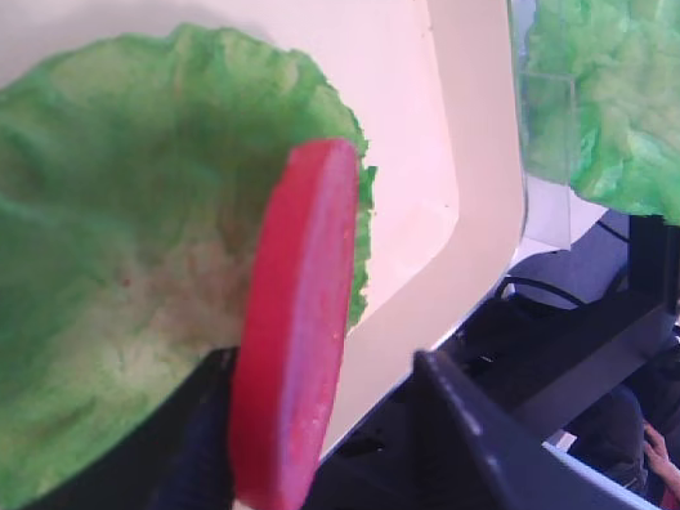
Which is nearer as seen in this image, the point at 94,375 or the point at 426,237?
the point at 94,375

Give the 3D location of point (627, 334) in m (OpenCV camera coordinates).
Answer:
(0.201, 0.055, 0.451)

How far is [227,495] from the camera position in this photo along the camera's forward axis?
0.107 m

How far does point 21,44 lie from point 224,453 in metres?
0.093

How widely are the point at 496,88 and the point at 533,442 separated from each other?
0.507 ft

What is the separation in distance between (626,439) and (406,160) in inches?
54.02

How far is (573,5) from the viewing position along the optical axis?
0.758ft

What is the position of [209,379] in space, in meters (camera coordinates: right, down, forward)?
(-0.021, 0.020, 0.102)

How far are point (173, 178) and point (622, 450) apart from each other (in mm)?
1478

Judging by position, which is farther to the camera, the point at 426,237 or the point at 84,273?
the point at 426,237

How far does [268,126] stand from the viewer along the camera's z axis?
150 mm

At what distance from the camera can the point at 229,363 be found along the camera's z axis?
0.108 m

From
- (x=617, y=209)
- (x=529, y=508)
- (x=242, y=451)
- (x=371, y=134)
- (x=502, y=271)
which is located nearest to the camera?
(x=529, y=508)

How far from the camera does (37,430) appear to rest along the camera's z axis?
0.138m

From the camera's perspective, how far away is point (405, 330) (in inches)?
9.41

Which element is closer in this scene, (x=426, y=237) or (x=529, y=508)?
(x=529, y=508)

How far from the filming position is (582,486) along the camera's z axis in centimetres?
7.6

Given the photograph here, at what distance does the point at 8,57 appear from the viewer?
0.418 feet

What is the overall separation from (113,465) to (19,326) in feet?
0.207

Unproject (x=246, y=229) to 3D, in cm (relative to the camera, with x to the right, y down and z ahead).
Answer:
(-2.3, -0.6, 15.2)

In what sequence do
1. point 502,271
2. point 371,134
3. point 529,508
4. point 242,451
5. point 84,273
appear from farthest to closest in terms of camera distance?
point 502,271, point 371,134, point 84,273, point 242,451, point 529,508

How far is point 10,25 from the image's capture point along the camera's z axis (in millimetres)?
126

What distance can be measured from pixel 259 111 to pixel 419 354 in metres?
0.069
